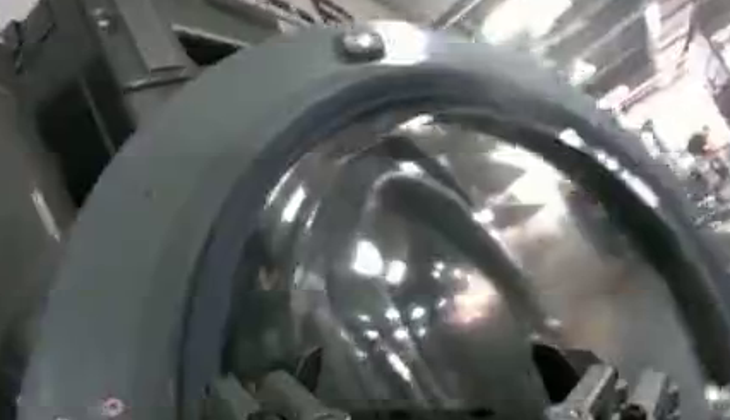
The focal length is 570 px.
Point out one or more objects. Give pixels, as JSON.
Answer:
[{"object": "door", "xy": [424, 251]}]

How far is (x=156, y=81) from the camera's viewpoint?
1.550 feet

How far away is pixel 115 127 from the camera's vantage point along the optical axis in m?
0.451

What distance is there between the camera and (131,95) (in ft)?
1.498

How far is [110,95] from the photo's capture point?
1.503 ft

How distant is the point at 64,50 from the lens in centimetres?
47.6
